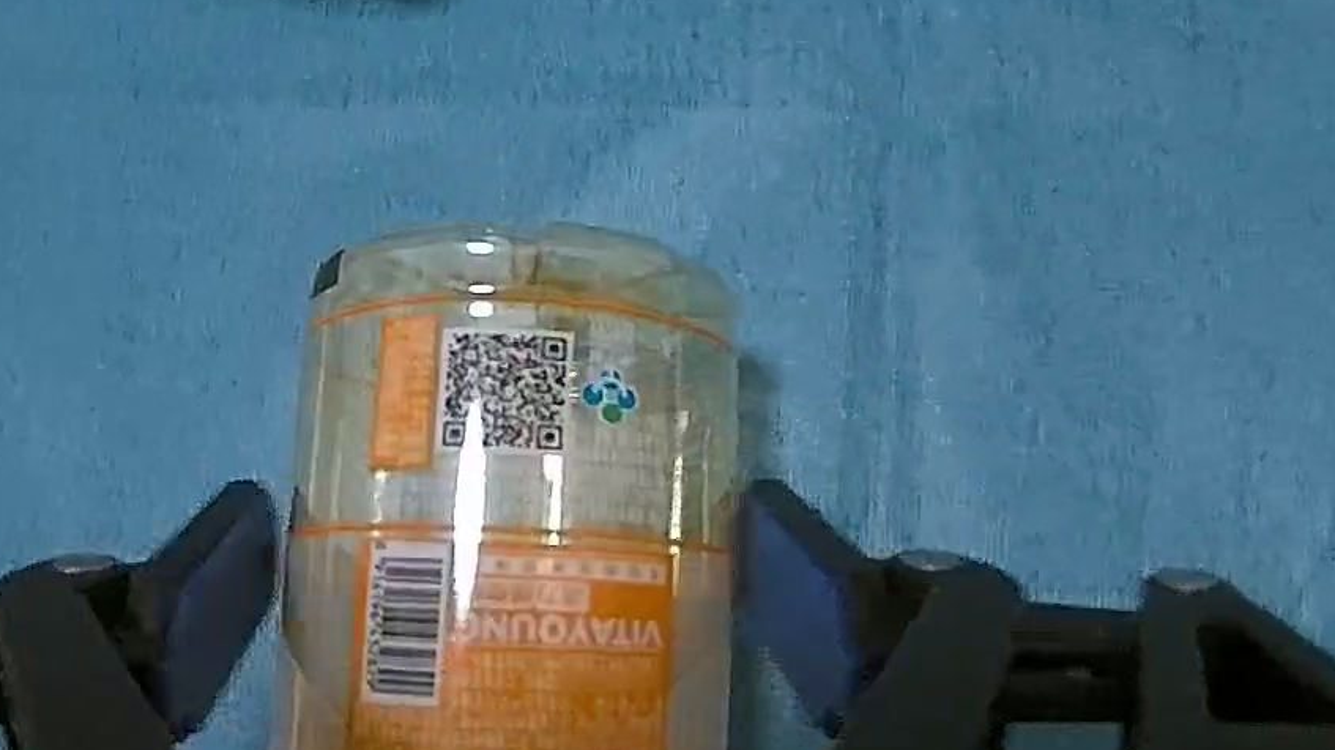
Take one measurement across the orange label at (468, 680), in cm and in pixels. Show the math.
Actual size ≈ 3.1 cm
Endpoints: (358, 674), (667, 693)
Apparent size = √((667 - 358)² + (693 - 674)²) = 310 px
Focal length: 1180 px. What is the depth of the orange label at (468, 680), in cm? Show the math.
Depth = focal length × actual size / apparent size = 1180 × 3.1 / 310 = 11.8 cm
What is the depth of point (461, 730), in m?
0.108
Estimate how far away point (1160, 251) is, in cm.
17.0
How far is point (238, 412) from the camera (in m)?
0.202
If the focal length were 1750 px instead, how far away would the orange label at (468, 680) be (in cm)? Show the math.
Depth = focal length × actual size / apparent size = 1750 × 3.1 / 310 = 17.5 cm
